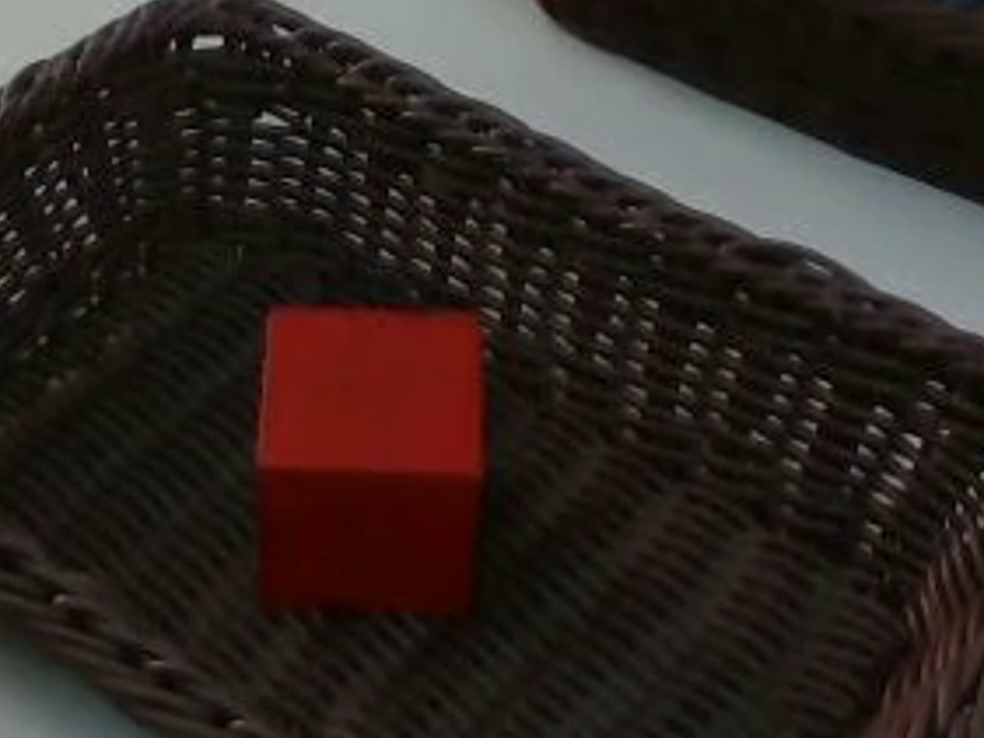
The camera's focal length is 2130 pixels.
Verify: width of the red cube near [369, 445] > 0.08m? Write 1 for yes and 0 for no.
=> 0
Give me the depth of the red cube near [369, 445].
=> Measured from the camera, the red cube near [369, 445] is 0.465m away.
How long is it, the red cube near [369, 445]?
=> At its longest, the red cube near [369, 445] measures roughly 0.069m.
